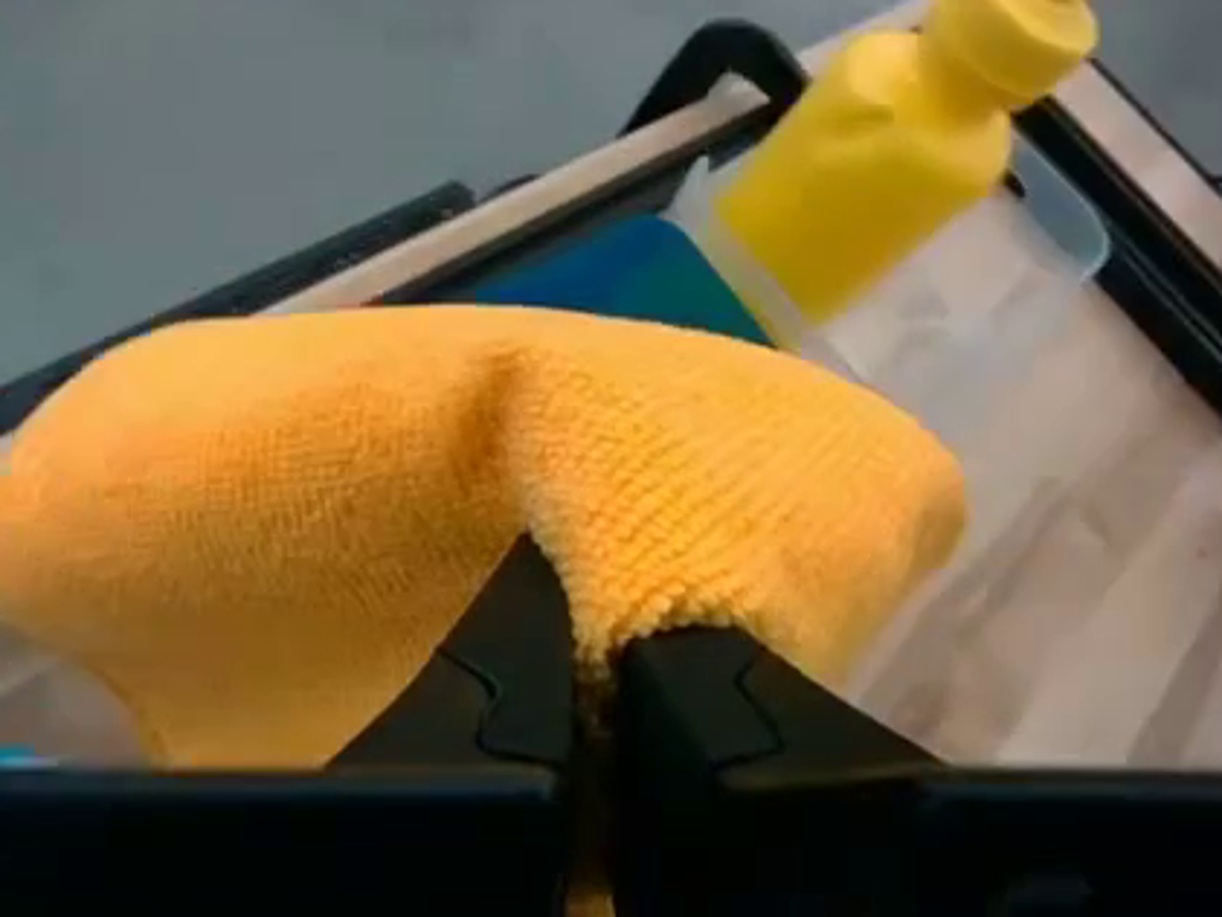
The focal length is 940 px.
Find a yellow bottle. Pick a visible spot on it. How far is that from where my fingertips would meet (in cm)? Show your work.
Where the fingertips would meet: pixel (571, 568), depth ≈ 11.0 cm
Yellow bottle: pixel (886, 152), depth ≈ 31.2 cm
Forward = object depth - fingertip depth = 31.2 - 11.0 = 20.2 cm
Right of the fingertips ≈ 12.4 cm
Down from the fingertips ≈ -10.3 cm
Straight-line distance = √(forward² + right² + down²) = √(20.2² + 12.4² + (-10.3)²) = 25.8 cm
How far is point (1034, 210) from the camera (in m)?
0.555
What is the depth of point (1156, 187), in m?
0.596
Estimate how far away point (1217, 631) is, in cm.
45.4
